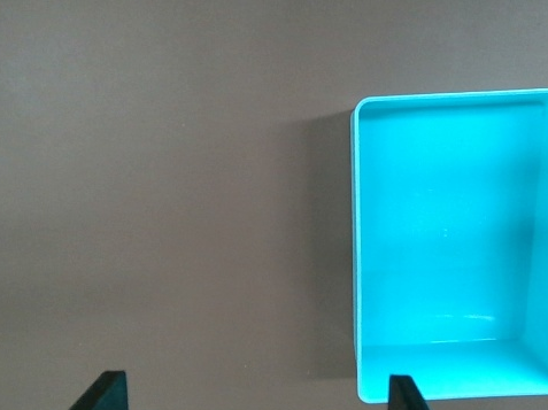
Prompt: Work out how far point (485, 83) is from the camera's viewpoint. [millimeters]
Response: About 492 mm

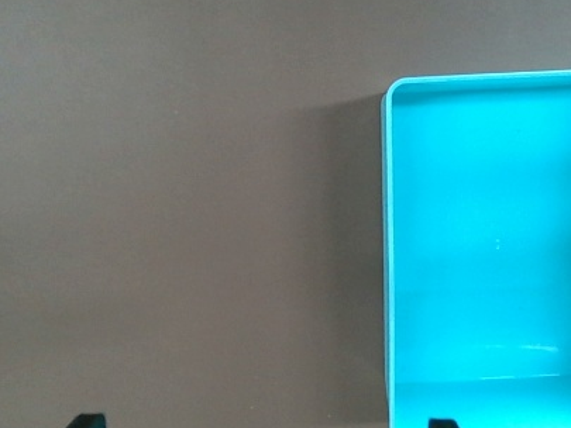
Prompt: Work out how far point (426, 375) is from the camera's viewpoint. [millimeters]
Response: About 558 mm

